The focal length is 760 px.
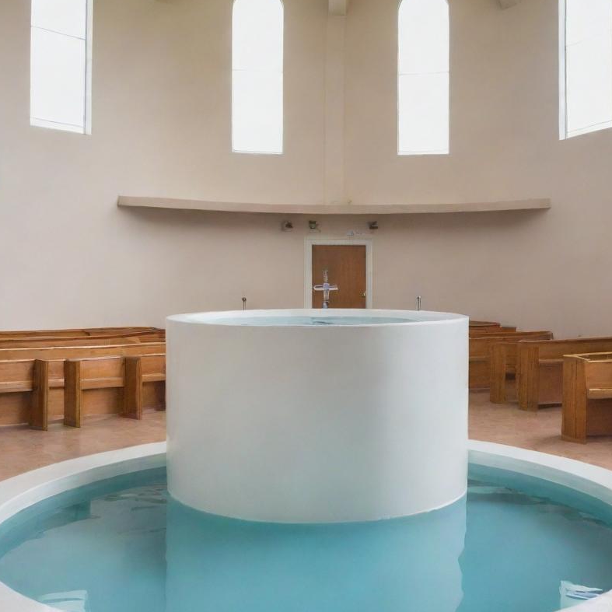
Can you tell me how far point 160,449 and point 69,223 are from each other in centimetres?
557

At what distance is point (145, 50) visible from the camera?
33.4 ft

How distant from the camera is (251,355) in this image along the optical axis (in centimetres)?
358

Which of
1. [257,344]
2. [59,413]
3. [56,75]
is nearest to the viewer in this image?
[257,344]

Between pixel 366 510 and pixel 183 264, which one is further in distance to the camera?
pixel 183 264

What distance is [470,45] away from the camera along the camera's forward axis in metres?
10.6

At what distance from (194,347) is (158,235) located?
22.0ft

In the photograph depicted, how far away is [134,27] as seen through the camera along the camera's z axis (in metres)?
10.1

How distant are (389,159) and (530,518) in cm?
785

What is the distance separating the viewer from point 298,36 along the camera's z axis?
35.7ft

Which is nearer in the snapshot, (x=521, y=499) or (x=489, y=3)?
(x=521, y=499)

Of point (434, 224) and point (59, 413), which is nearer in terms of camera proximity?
point (59, 413)

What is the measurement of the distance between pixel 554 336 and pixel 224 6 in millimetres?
6338

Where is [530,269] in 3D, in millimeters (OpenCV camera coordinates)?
(2983, -483, 10034)

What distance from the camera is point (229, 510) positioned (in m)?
3.66

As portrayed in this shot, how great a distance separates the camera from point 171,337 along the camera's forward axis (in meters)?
4.00

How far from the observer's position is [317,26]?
1092 cm

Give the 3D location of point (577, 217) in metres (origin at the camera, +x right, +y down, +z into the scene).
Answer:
(3.35, -1.09, 9.33)

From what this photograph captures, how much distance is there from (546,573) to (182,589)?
1.42m

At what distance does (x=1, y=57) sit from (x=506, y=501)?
790cm

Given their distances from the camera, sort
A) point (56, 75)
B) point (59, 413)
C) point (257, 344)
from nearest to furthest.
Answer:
point (257, 344) < point (59, 413) < point (56, 75)

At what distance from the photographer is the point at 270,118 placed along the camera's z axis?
1091 centimetres

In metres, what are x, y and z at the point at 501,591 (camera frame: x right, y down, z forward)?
(0.72, 1.05, 2.76)
